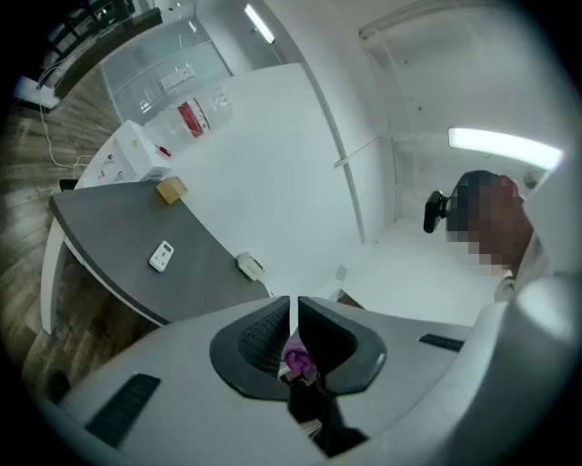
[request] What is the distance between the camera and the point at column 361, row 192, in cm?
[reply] About 148 cm from the camera.
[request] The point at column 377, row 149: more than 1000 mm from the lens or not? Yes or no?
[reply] Yes.
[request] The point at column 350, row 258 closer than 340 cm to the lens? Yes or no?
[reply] Yes.
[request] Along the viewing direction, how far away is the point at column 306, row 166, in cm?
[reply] Close to 111 cm.
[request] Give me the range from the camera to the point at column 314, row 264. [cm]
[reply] Somewhere near 157 cm.
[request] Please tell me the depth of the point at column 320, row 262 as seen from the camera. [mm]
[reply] It's 1614 mm away.
